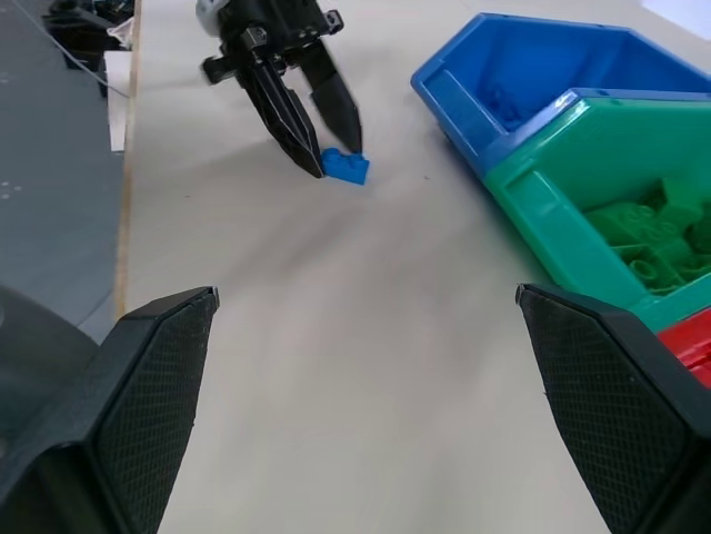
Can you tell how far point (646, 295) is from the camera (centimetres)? 19 centimetres
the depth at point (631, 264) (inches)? 9 inches
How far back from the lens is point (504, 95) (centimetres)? 34 centimetres
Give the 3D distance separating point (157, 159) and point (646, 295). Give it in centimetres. 26 centimetres
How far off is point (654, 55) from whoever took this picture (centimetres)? 32 centimetres
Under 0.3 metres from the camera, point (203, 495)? yes
